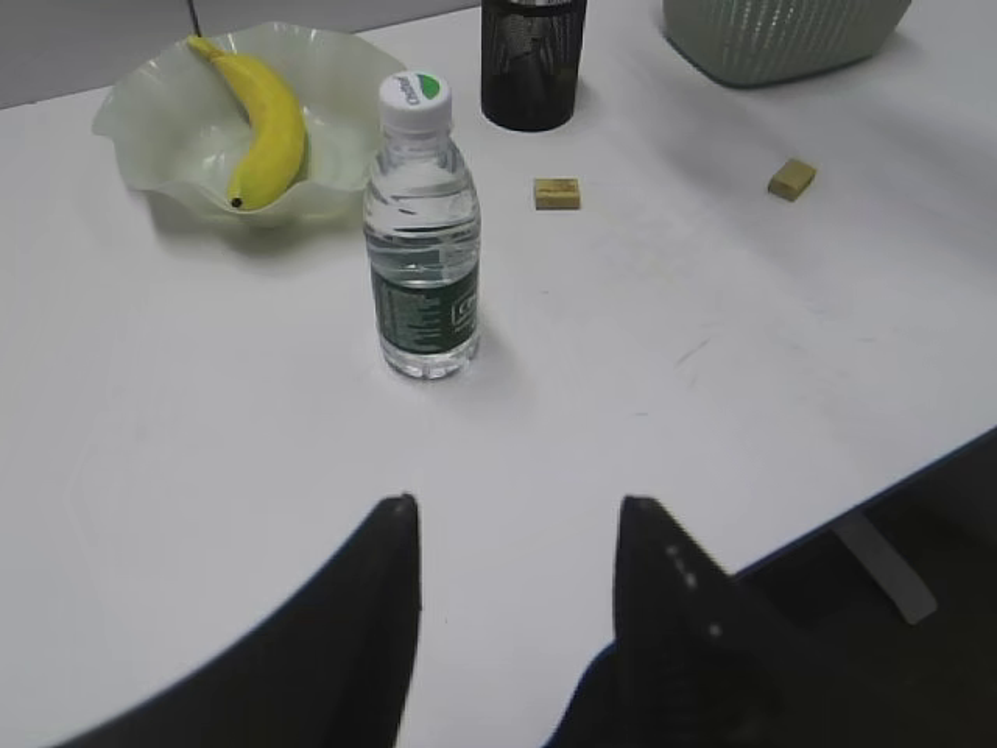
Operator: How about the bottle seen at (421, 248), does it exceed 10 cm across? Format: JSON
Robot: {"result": false}
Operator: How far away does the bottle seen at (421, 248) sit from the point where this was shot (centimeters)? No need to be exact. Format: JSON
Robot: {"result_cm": 37}
